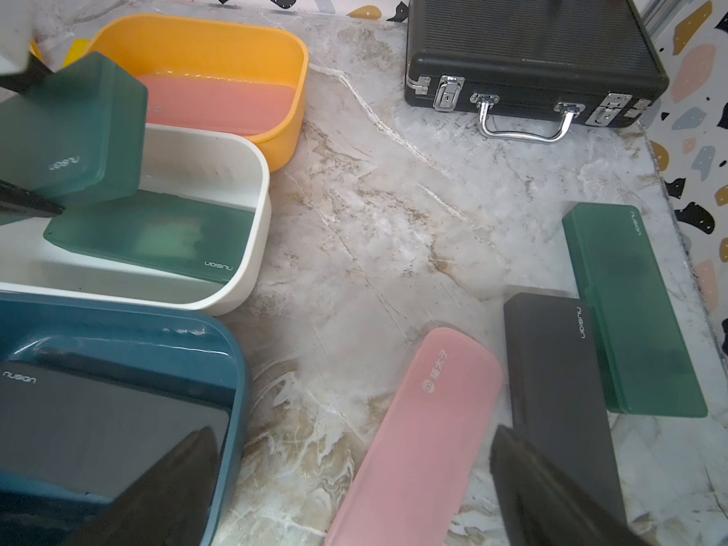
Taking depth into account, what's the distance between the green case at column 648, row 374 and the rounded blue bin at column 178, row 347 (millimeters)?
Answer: ~420 mm
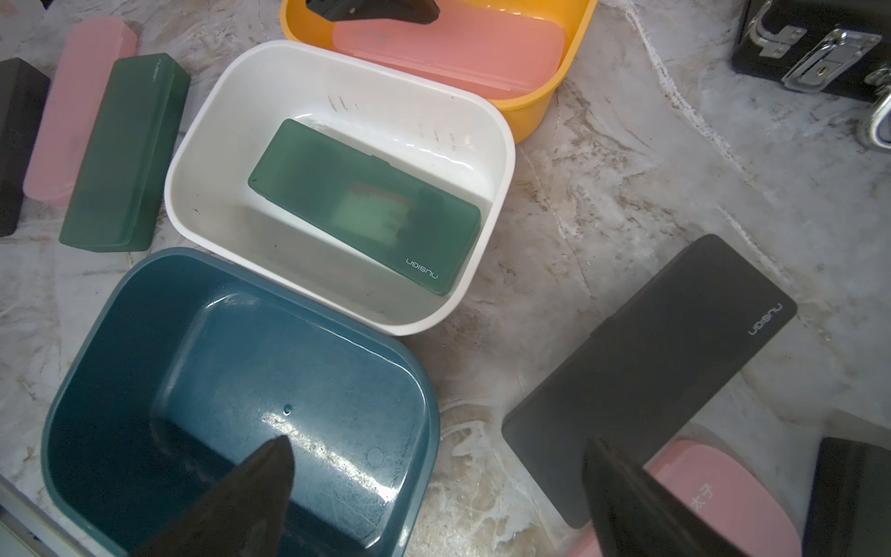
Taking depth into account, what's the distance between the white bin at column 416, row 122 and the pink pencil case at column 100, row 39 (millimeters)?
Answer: ~406 mm
